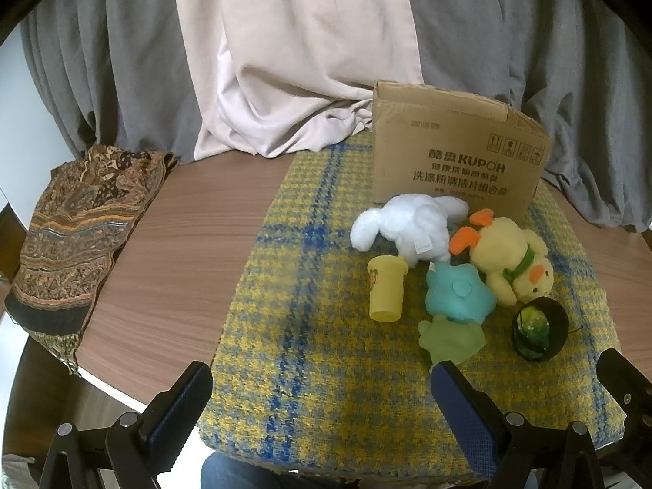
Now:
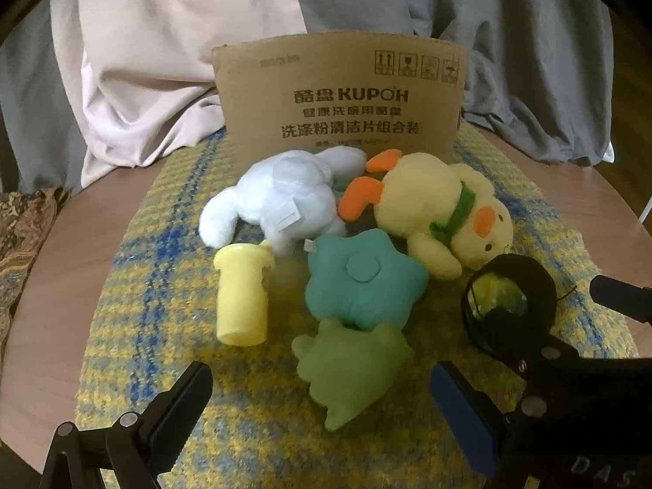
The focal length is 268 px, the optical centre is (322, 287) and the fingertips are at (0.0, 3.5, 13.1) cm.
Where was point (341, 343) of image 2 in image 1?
[452, 330]
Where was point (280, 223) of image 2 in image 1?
[418, 249]
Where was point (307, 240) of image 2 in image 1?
[431, 263]
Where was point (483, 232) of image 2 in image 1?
[534, 280]
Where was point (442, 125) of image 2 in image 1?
[523, 194]
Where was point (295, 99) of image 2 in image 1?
[429, 154]
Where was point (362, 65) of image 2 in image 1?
[480, 142]
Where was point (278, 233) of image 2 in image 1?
[414, 254]
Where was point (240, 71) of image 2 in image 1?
[395, 124]
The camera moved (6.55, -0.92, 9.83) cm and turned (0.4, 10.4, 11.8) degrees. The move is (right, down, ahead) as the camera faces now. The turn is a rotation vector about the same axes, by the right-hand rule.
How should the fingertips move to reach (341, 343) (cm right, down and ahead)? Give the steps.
Same point in image 1: (452, 330)
Lens distortion: too large to triangulate
Depth by eye ~ 12.3 cm
Right of the camera = (x - centre x) * depth / focal length = (341 - 322) * 12.3 / 268 = 0.9 cm
Down from the camera = (y - centre y) * depth / focal length = (343 - 287) * 12.3 / 268 = 2.6 cm
Offset = (right, down, depth) - fingertips = (0.9, 2.6, 12.3) - (0.0, 3.5, 13.1) = (0.9, -0.9, -0.8) cm
If I closed now, would that point be between the fingertips? maybe
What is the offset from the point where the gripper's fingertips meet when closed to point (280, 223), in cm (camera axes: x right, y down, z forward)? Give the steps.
Same point in image 1: (418, 249)
Lens distortion: too large to triangulate
Depth by eye ~ 16.3 cm
Right of the camera = (x - centre x) * depth / focal length = (280 - 322) * 16.3 / 268 = -2.6 cm
Down from the camera = (y - centre y) * depth / focal length = (223 - 287) * 16.3 / 268 = -3.9 cm
Offset = (right, down, depth) - fingertips = (-2.6, -3.9, 16.3) - (0.0, 3.5, 13.1) = (-2.6, -7.4, 3.2) cm
If I closed now, would that point be between the fingertips? no
